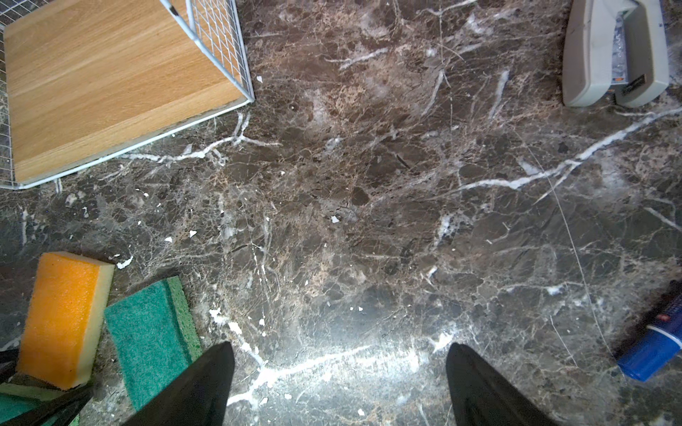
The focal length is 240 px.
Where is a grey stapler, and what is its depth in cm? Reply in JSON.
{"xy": [588, 48], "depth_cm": 17.8}
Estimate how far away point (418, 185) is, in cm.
21.7
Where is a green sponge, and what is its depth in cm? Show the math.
Position in the image: (150, 324)
Edge pixels: (118, 355), (195, 330)
Apparent size = √((195 − 118)² + (355 − 330)²) = 81 px
Physical size ≈ 7.6 cm
Distance from the camera = focal length × physical size / apparent size = 240 × 7.6 / 81 = 22.5 cm
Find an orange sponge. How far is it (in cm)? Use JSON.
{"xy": [60, 339], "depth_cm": 24.6}
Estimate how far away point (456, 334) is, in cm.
20.3
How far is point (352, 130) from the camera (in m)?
0.230
